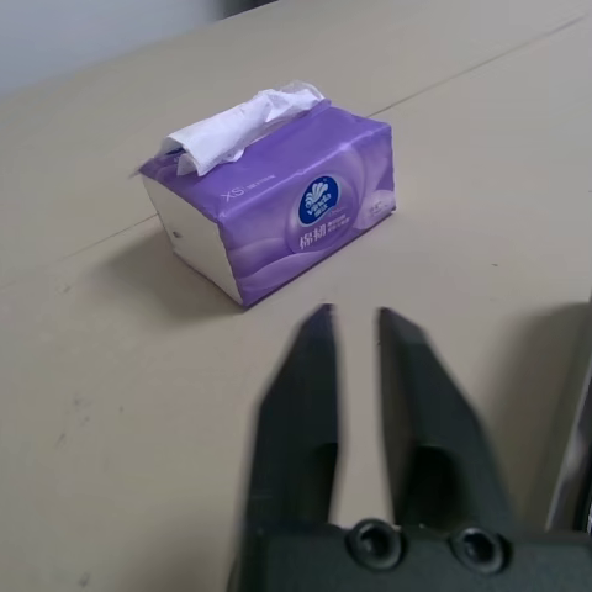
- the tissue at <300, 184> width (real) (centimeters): 9
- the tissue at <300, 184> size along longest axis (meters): 0.14
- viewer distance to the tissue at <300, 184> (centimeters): 25
